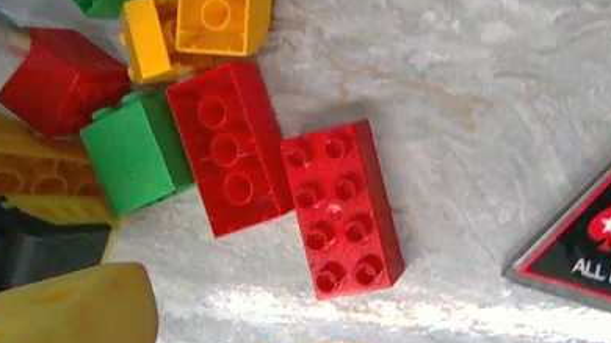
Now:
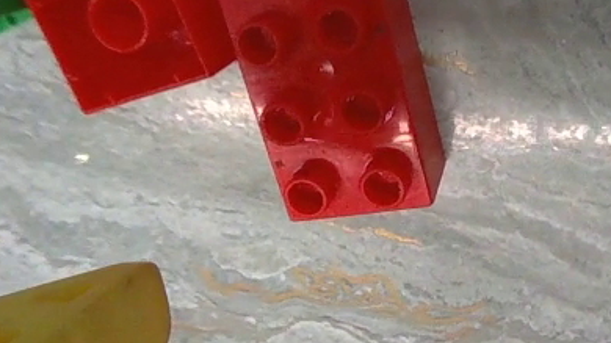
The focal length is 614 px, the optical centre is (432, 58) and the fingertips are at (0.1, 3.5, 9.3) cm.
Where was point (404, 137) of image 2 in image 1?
[377, 246]
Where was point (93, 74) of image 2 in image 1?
[222, 216]
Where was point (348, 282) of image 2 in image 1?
out of view
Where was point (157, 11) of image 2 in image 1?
[257, 184]
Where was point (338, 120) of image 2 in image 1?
[343, 238]
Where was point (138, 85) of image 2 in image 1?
[244, 221]
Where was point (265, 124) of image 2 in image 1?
[307, 241]
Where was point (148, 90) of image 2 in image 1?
[249, 224]
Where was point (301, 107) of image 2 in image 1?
[325, 232]
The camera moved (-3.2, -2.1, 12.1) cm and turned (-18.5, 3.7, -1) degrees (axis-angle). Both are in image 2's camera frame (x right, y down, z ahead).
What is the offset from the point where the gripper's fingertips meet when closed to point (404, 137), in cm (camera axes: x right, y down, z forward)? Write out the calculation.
In image 1: (377, 246)
Lens distortion: small
With the camera's turn undone = (377, 246) rotated by (18.5, -3.7, 1) degrees = (338, 41)
Parallax in y = 41 - 137 = -96 px
Pixels from centre = 41 - 58 = -17 px
Depth = (focal length * move down - pixels from centre * move ahead) / parallax = (614 * (-2.1) - (-17) * 12.1) / (-96) = (-1289.4 - (-205.7)) / (-96) = -1083.7 / (-96) = 11.3 cm
Right of the camera = (x - centre x) * depth / focal length = (404 - 432) * 11.3 / 614 = -0.5 cm
Down from the camera = (y - centre y) * depth / focal length = (137 - 58) * 11.3 / 614 = 1.5 cm
Offset = (right, down, depth) - fingertips = (-0.5, 1.5, 11.3) - (0.1, 3.5, 9.3) = (-0.6, -2.0, 2.0) cm
Between the fingers? no
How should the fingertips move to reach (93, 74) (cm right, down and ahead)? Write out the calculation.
In image 1: (222, 216)
Lens distortion: small
With the camera's turn undone = (222, 216) rotated by (18.5, -3.7, 1) degrees = (182, 12)
Parallax in x = 182 - 93 = 89 px
Pixels from centre = 182 - 432 = -250 px
Depth = (focal length * move right - pixels from centre * move ahead) / parallax = (614 * (-3.2) - (-250) * 12.1) / 89 = (-1964.8 - (-3025)) / 89 = 1060.2 / 89 = 11.9 cm
Right of the camera = (x - centre x) * depth / focal length = (93 - 432) * 11.9 / 614 = -6.6 cm
Down from the camera = (y - centre y) * depth / focal length = (74 - 58) * 11.9 / 614 = 0.3 cm
Offset = (right, down, depth) - fingertips = (-6.6, 0.3, 11.9) - (0.1, 3.5, 9.3) = (-6.7, -3.2, 2.6) cm
Between the fingers? no
